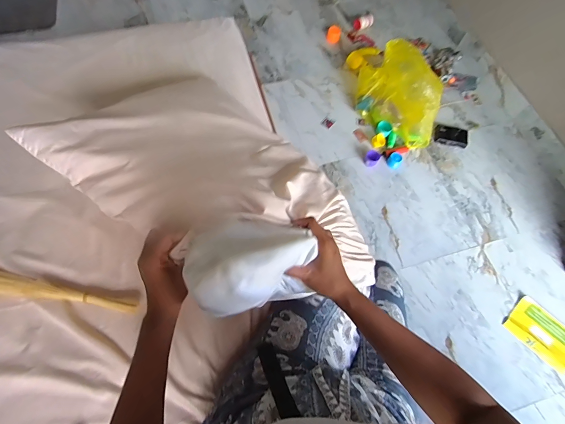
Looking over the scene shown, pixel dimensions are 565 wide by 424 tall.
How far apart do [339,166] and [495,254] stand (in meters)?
0.63

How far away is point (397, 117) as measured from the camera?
1.32 m

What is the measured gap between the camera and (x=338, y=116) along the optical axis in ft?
4.57

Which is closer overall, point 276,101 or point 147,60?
point 147,60

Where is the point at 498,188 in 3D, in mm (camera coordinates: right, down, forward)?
(824, -91, 1275)

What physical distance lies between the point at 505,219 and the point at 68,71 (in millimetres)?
1494

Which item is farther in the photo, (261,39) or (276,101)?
(261,39)

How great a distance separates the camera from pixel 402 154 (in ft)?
4.30

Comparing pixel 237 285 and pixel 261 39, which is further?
pixel 261 39

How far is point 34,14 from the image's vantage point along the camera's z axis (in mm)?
1450

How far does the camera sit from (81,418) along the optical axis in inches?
19.38

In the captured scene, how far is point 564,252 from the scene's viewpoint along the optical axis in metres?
1.19

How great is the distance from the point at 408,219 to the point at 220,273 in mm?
1067

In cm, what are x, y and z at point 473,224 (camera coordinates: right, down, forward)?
(69.9, 4.6, 121.8)

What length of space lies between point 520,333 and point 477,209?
436 mm

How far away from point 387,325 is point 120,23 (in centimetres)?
190.7

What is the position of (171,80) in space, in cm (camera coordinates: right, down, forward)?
(-26.7, -31.6, 75.3)

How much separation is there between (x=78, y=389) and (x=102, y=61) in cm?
78.1

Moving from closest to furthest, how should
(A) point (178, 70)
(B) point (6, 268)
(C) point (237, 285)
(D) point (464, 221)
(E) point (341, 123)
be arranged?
1. (C) point (237, 285)
2. (B) point (6, 268)
3. (A) point (178, 70)
4. (D) point (464, 221)
5. (E) point (341, 123)

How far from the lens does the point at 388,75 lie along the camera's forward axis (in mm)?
1298

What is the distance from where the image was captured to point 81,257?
1.971 ft

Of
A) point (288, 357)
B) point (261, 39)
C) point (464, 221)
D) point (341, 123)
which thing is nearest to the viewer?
point (288, 357)

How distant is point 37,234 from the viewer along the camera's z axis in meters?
0.61
